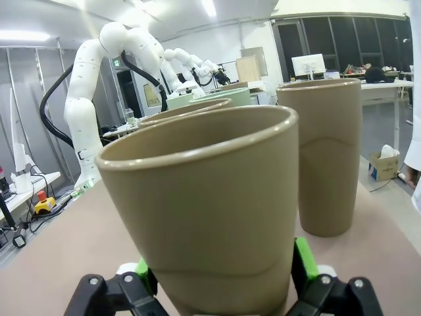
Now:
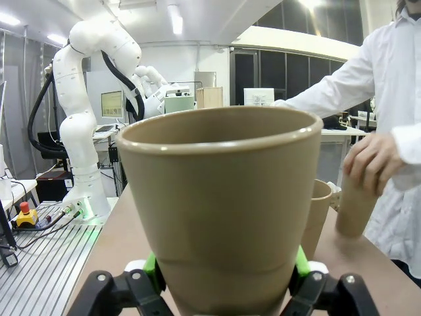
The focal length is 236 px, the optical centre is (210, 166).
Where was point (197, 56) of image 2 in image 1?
[240, 34]
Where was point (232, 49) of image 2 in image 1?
[273, 21]
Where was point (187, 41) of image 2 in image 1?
[226, 20]
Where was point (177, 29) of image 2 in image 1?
[211, 12]
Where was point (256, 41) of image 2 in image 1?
[295, 9]
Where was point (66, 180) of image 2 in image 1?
hidden
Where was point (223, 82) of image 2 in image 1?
[272, 55]
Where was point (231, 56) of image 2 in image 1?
[275, 29]
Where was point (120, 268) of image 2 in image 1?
[56, 237]
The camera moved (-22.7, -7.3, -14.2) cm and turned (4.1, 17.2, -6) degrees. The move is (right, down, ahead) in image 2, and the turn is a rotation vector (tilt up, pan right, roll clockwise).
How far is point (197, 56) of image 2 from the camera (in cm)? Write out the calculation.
Match in image 1: (240, 34)
Lens distortion: too large to triangulate
Estimated depth ≈ 552.1 cm
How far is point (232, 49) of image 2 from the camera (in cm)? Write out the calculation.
Match in image 1: (273, 21)
Lens distortion: too large to triangulate
Estimated depth ≈ 560.8 cm
